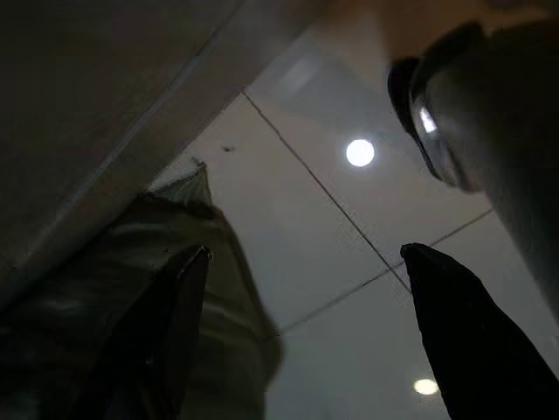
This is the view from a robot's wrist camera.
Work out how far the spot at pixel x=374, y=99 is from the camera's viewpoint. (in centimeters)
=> 55.3
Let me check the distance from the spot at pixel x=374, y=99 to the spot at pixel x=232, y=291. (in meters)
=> 0.398
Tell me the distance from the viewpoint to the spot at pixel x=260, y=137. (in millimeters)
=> 602
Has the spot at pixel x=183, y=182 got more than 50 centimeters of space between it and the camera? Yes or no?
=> Yes
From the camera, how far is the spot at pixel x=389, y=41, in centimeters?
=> 52.0
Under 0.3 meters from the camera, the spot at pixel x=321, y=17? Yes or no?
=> No
